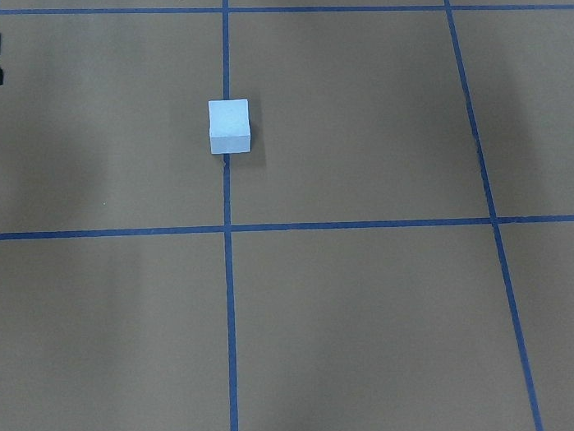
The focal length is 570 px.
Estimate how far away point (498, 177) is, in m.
0.89
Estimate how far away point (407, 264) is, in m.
0.82
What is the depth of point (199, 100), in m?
0.92
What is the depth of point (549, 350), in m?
0.78
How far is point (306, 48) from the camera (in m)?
0.97
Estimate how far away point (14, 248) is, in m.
0.81
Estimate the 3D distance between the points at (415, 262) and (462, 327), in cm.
10.8
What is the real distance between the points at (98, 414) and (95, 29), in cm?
60.4
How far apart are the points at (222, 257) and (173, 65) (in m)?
0.34
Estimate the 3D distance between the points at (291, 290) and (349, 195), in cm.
17.2
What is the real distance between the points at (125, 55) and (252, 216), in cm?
35.2
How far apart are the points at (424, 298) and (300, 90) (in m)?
0.38
